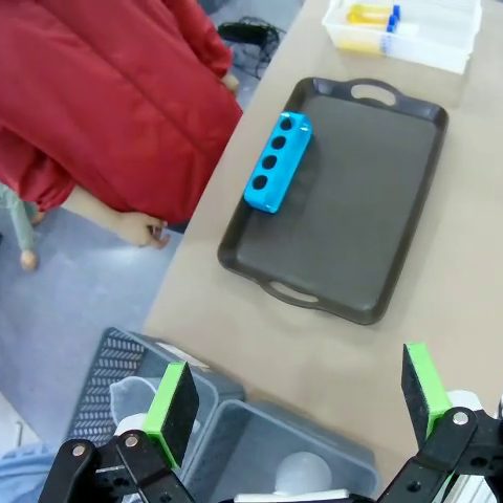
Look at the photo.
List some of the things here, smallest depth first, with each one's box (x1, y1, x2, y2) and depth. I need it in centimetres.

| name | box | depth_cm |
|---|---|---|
| clear plastic container | [109, 376, 160, 425] | 53.5 |
| gray plastic basket | [183, 400, 379, 503] | 55.2 |
| blue block with holes | [243, 112, 312, 214] | 59.0 |
| gray plastic basket | [67, 328, 245, 478] | 59.0 |
| dark brown serving tray | [218, 78, 449, 325] | 59.1 |
| clear plastic container | [323, 0, 481, 74] | 62.3 |

